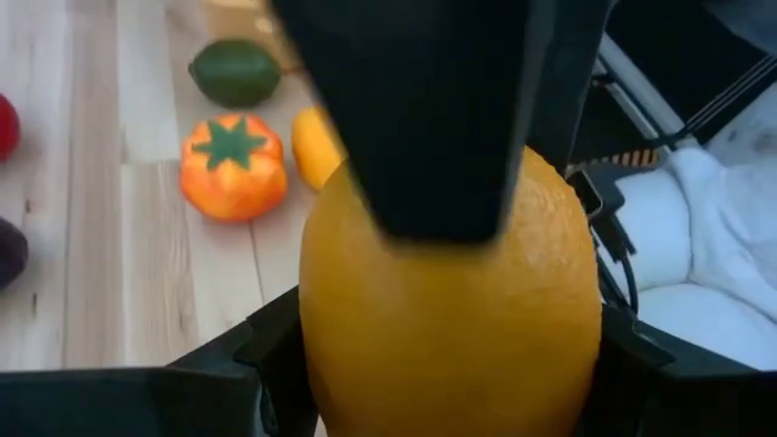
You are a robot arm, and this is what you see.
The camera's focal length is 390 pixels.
<question>If the picture were flipped upside down, would the red tomato at pixel x=9, y=117 be below the dark purple round vegetable at pixel x=15, y=253?
1: yes
2: no</question>
<answer>1: yes</answer>
<question>For someone standing across from the camera and looking straight back at it, is the red-orange tomato at pixel x=233, y=171 to the left or right of the red tomato at pixel x=9, y=117?
1: right
2: left</question>
<answer>2: left</answer>
<question>Which side edge of the image does the red tomato at pixel x=9, y=117 manage to be nearer to than the red-orange tomato at pixel x=233, y=171, left or right?
1: left
2: right</question>
<answer>1: left</answer>
